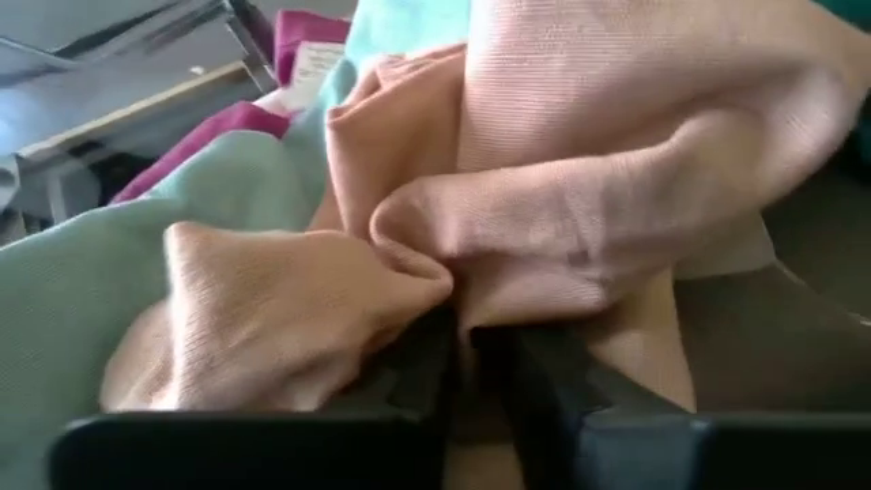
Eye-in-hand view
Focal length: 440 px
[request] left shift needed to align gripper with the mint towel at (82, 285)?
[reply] yes
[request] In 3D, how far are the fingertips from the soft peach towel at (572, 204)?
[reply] about 4.4cm
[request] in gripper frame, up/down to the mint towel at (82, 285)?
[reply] up by 1.4cm
